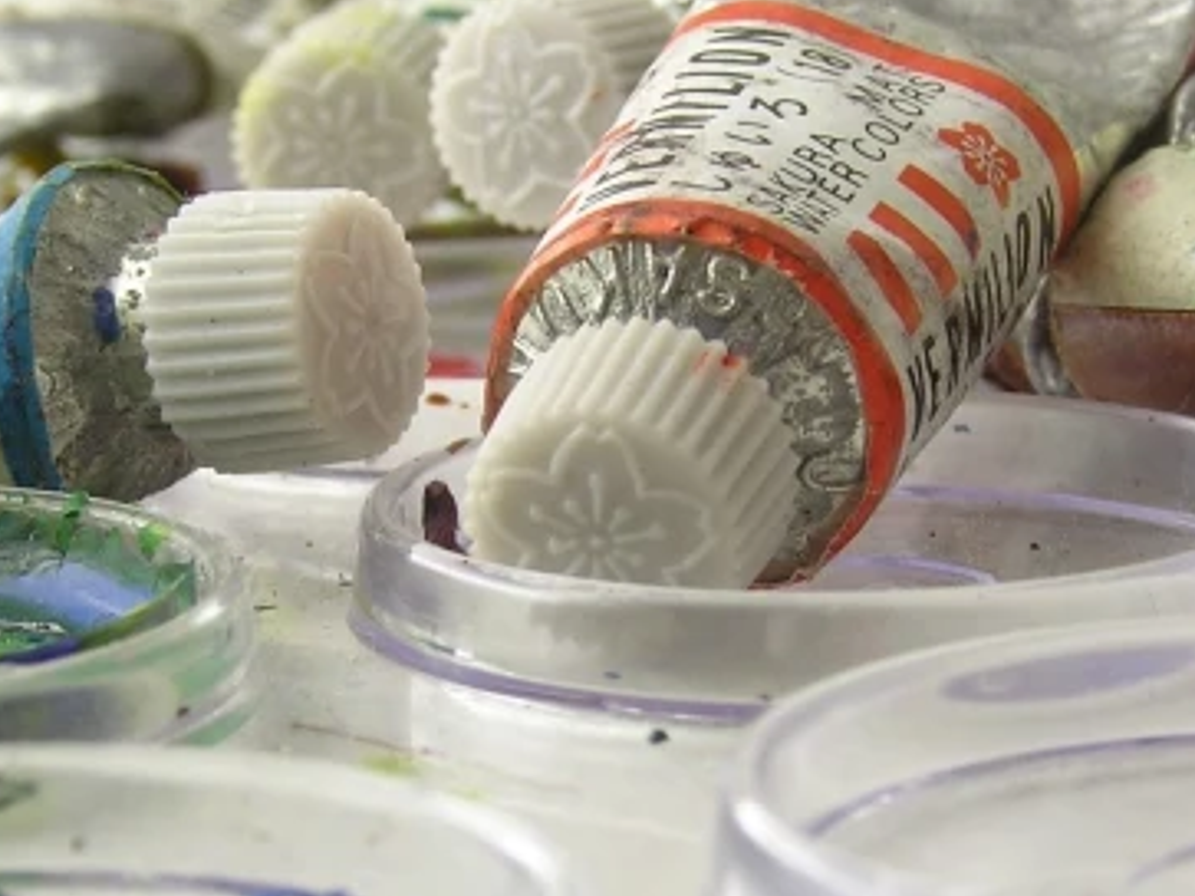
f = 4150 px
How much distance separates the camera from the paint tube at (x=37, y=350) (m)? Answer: 0.188m
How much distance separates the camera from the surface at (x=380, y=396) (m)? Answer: 0.190m
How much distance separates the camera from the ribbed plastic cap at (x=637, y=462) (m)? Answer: 0.172m
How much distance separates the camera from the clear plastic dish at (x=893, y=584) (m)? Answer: 0.191m
